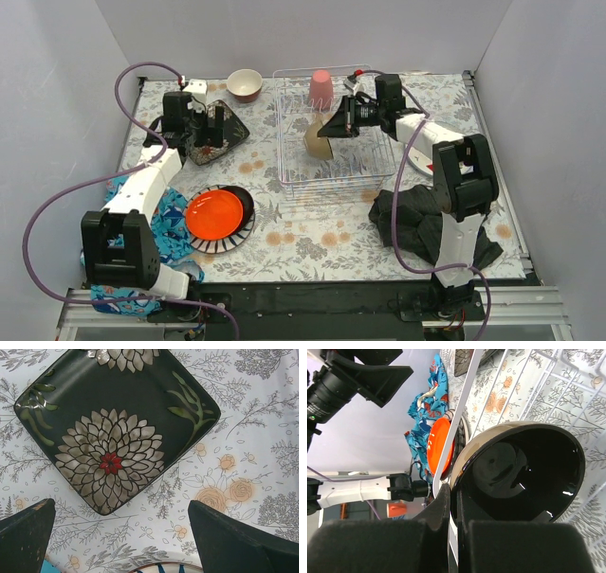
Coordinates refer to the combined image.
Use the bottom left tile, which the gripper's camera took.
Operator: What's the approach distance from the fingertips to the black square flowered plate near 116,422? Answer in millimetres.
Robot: 160 millimetres
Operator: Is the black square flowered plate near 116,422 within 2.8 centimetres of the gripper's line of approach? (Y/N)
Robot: N
